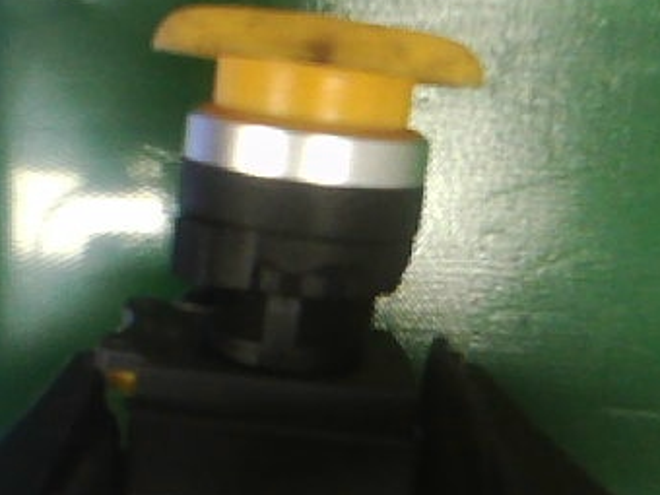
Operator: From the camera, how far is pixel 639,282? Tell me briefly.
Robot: The depth is 173 millimeters.
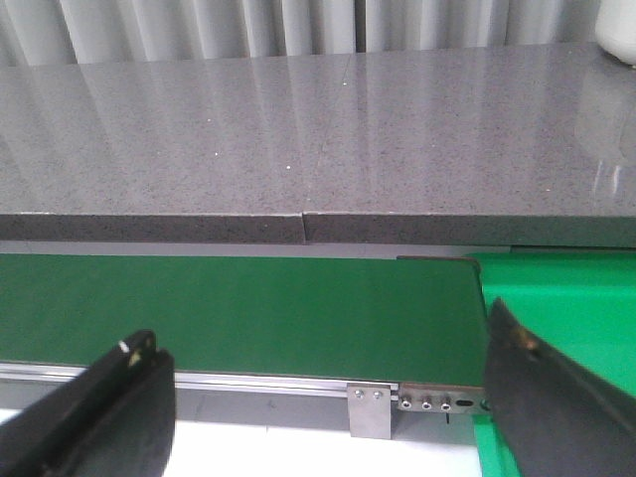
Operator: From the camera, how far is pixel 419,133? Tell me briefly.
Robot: The depth is 681 millimeters.
